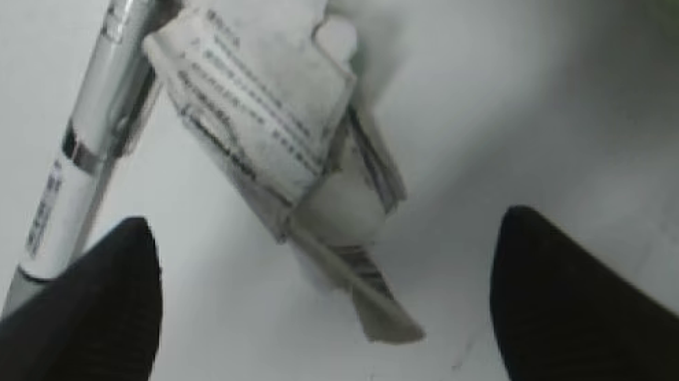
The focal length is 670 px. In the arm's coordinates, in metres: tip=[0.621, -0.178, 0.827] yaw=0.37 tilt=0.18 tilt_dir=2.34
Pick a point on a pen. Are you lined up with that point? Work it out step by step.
Pen: pixel (118, 91)
Going straight down, the gripper lands at: (335, 181)
Error right in the image ≈ -0.052 m
Error up in the image ≈ 0.020 m
Image right, in the arm's axes = (cos(yaw), sin(yaw)) = (cos(0.37), sin(0.37)) = (0.932, 0.362)
Image up, in the arm's axes = (-sin(yaw), cos(yaw)) = (-0.362, 0.932)
Move = error right × image right + error up × image up = -0.052 × (0.932, 0.362) + 0.020 × (-0.362, 0.932) = (-0.056, 0.000) m
Goal = tip + move = (0.621, -0.178) + (-0.056, 0.000) = (0.565, -0.178) m
Length of the move = √((-0.056)² + 0.000²) = 0.056 m
Lined up (within 0.02 m)? 0.056 ≥ 0.02, so no
